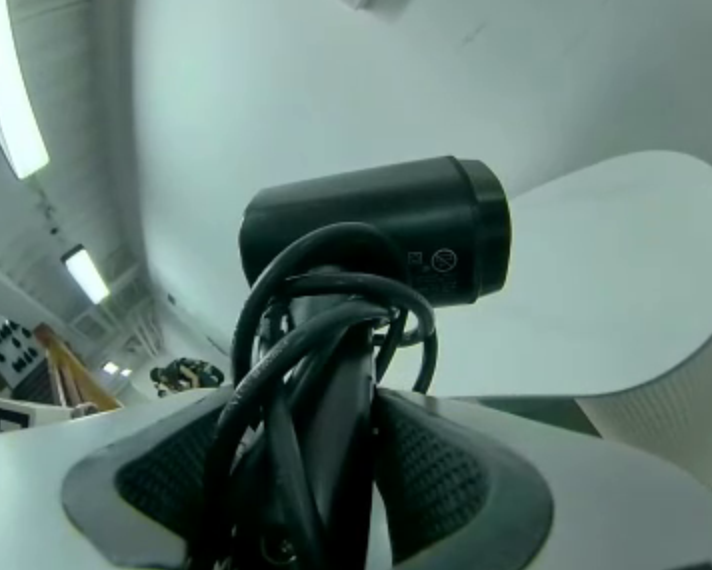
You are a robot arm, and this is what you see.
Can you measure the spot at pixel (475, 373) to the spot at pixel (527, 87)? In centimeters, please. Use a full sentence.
The Euclidean distance from the spot at pixel (475, 373) to the spot at pixel (527, 87) measures 55.1 centimeters.
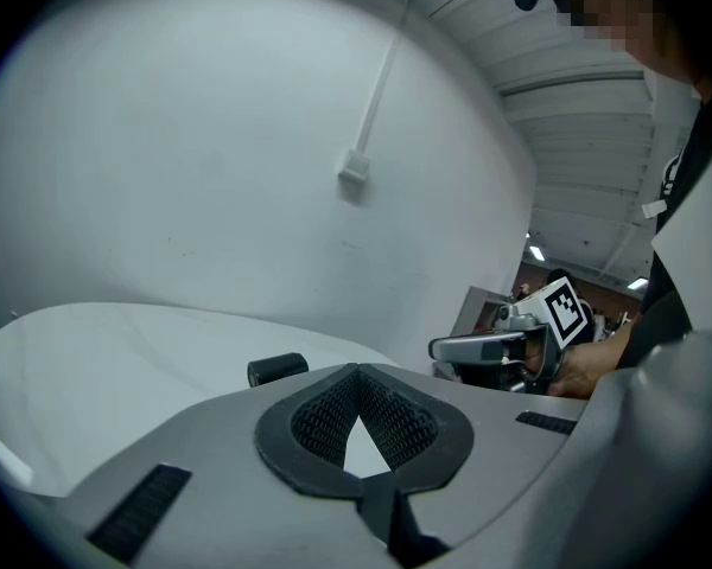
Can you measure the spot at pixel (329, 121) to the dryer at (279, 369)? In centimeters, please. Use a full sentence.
The Euclidean distance from the spot at pixel (329, 121) to the dryer at (279, 369) measures 72.3 centimeters.
